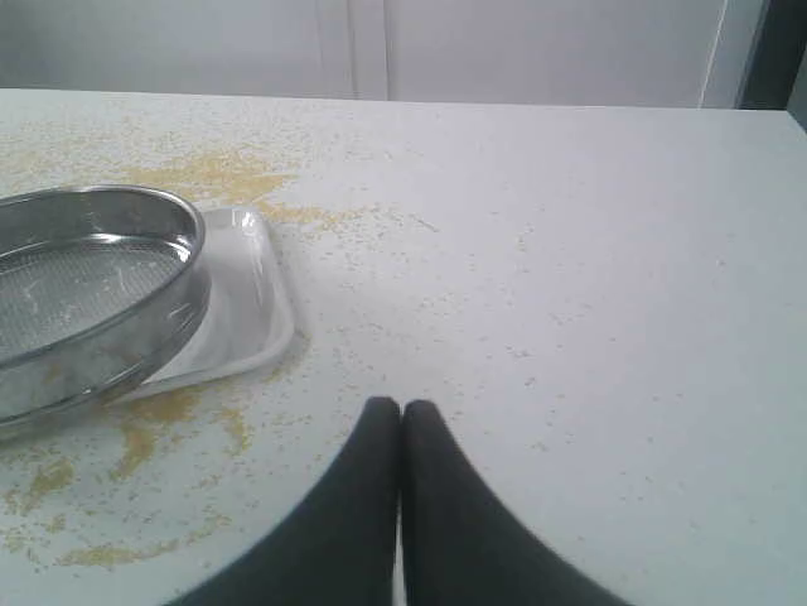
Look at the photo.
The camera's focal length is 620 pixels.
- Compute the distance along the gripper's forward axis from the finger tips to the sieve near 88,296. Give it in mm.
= 291
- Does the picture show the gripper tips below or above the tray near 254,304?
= below
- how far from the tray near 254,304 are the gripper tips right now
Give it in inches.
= 12.2
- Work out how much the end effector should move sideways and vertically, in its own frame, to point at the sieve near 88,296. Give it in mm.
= left by 206 / down by 86
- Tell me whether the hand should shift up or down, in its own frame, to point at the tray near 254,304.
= down
